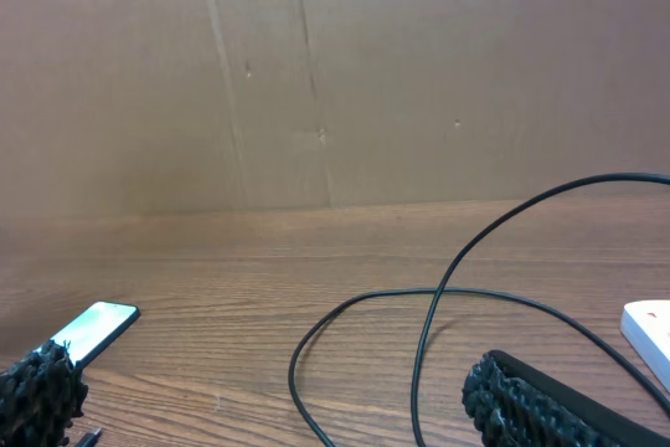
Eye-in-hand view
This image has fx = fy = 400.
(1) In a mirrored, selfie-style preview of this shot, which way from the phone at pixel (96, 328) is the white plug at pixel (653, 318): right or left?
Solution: Left.
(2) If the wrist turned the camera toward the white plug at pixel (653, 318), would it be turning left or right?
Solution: Right.
